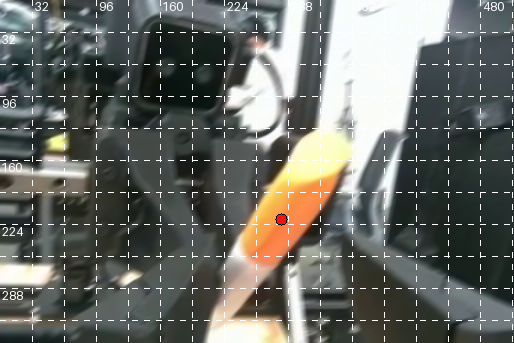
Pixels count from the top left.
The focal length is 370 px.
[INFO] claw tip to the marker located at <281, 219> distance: 17 mm
